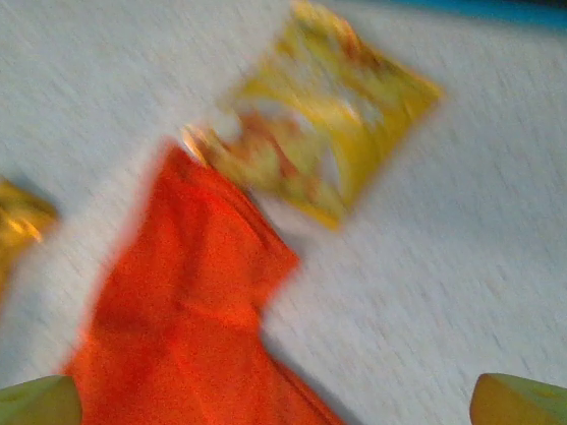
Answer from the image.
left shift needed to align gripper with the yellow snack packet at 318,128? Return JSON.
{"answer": false}
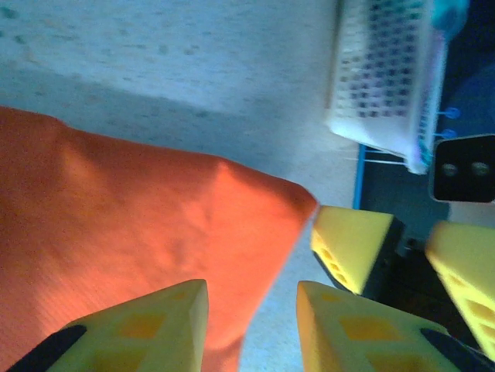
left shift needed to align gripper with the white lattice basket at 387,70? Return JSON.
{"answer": false}
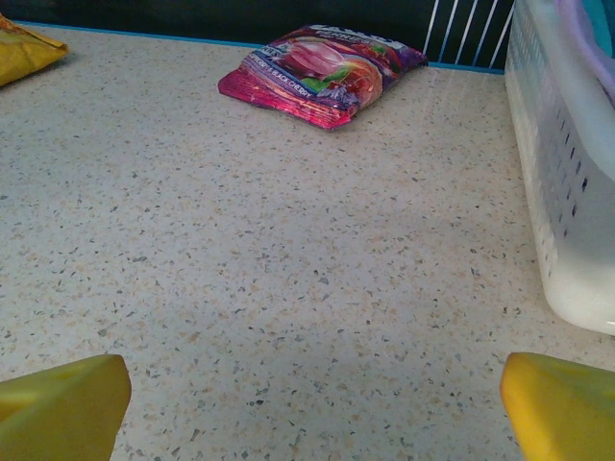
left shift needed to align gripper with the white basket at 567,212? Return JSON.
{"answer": false}
